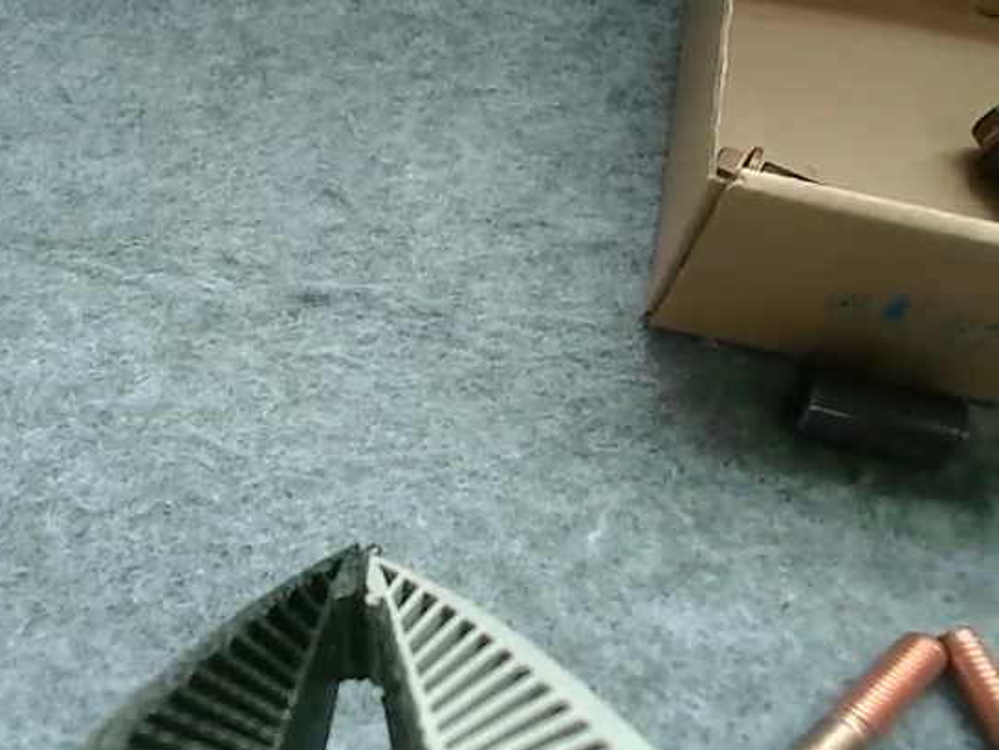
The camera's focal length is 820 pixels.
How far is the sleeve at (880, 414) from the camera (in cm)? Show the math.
Actual span ~ 1.6 cm
Opposite edges: (870, 454), (888, 385)
Span in the image = sqrt((888 - 870)**2 + (454 - 385)**2) = 71 px
Depth = focal length * actual span / span in the image = 820 * 1.6 / 71 = 18.5 cm
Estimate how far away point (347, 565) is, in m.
0.124
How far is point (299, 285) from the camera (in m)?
0.211
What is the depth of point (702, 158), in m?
0.173
